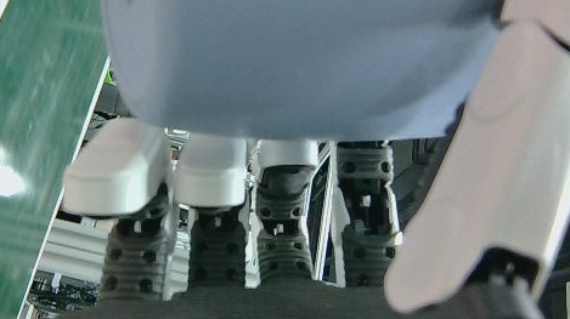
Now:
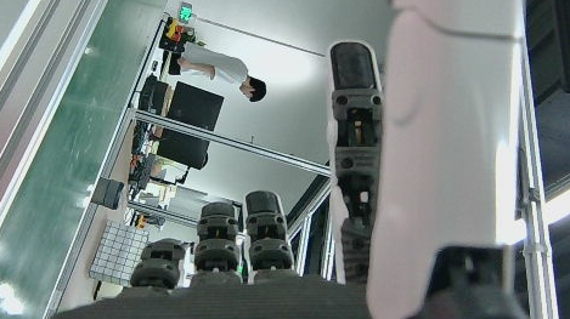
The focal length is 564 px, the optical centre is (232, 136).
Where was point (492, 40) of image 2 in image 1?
moved
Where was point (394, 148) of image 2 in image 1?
moved
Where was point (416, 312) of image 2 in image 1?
on the gripper
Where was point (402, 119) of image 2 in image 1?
moved
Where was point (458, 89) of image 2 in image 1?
moved
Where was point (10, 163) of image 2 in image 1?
out of view
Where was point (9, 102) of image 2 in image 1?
out of view
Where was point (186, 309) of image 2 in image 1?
on the gripper
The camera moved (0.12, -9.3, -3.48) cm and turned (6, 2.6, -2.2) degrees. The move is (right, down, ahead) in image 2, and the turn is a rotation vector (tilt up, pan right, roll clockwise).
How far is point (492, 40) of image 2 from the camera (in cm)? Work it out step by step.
Same point in image 1: it moved, so can't triangulate
Depth: about 10.3 cm
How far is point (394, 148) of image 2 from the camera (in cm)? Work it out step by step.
Same point in image 1: it moved, so can't triangulate
Depth: about 11.3 cm
